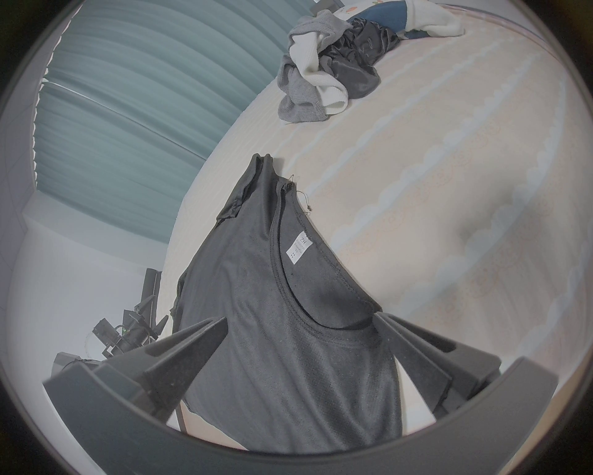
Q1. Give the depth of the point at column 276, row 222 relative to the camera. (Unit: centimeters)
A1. 20.0 centimeters

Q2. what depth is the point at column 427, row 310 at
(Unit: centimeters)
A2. 8.1 centimeters

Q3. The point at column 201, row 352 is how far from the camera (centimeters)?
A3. 6.0 centimeters

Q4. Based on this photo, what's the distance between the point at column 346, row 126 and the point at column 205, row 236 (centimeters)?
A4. 42.2 centimeters

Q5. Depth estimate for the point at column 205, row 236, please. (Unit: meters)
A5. 0.413 meters

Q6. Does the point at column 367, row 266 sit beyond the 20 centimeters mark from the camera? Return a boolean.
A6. false

